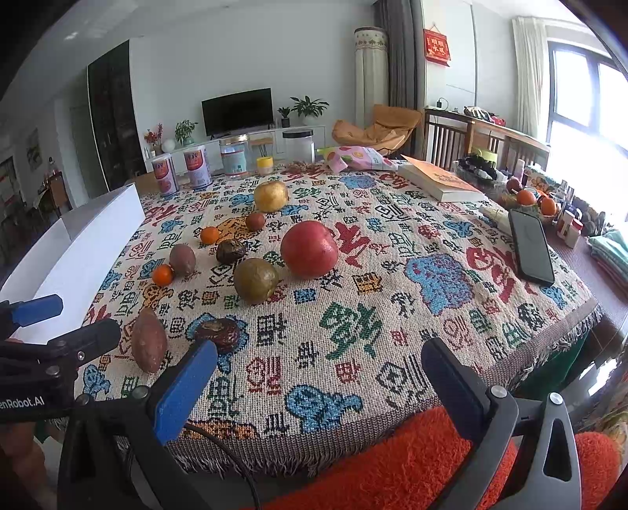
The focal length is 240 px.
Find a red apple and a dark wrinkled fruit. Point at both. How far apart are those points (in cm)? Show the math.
Red apple: pixel (308, 246), depth ≈ 25.6 cm
Dark wrinkled fruit: pixel (223, 332), depth ≈ 20.7 cm
Gap in the image plane ≈ 11.3 cm
Depth gap = 25.6 - 20.7 = 4.9 cm
Straight-line distance = sqrt(gap in the image plane^2 + depth gap^2) = sqrt(11.3^2 + 4.9^2) = 12.3 cm
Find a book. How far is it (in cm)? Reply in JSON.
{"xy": [446, 186], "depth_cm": 45.6}
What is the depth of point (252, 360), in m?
0.207
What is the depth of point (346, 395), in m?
0.179
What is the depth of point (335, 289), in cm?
27.7
